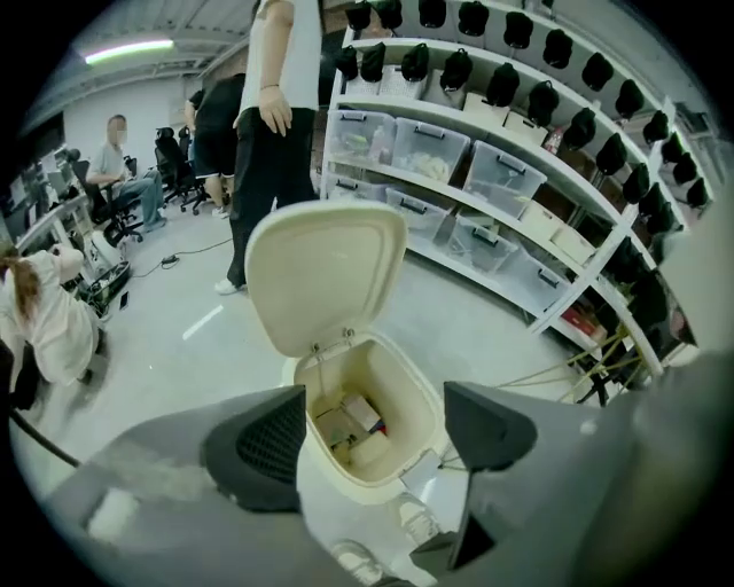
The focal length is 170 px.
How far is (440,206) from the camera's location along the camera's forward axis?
3.298ft

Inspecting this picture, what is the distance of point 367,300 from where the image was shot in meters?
0.269

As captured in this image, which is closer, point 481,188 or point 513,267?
point 481,188

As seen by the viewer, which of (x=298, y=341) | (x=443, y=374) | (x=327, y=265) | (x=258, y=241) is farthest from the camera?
(x=443, y=374)

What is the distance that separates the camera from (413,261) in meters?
1.327

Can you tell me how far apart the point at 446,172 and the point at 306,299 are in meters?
1.093

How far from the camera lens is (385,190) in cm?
100.6

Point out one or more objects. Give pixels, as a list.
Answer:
- bin (373, 419)
- trash (351, 423)

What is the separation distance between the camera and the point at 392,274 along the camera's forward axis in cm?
24.3

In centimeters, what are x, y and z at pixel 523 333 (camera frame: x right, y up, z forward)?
(114.0, -24.6, 105.4)

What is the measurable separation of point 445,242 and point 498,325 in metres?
0.686

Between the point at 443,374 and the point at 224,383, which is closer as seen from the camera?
the point at 224,383

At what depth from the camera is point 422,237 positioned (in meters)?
1.158

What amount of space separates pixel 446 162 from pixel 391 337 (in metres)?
1.016

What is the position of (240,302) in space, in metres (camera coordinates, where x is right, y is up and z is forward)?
(-0.673, -0.008, 0.762)

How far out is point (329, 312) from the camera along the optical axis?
23.1 centimetres

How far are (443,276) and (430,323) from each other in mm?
515

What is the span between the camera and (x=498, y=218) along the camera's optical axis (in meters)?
0.811
